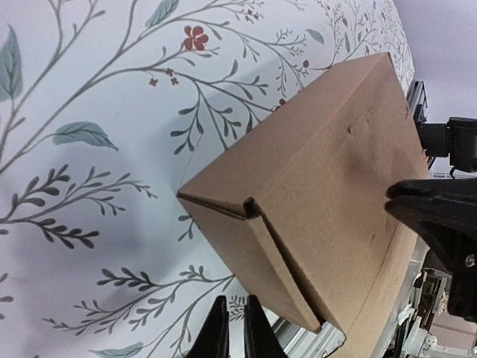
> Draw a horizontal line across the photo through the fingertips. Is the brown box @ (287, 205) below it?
no
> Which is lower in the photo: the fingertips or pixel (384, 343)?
pixel (384, 343)
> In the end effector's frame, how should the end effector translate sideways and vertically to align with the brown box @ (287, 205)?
right: 0.017 m, up: 0.043 m
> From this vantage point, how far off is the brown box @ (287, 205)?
0.083 m
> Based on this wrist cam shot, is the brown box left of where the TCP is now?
no
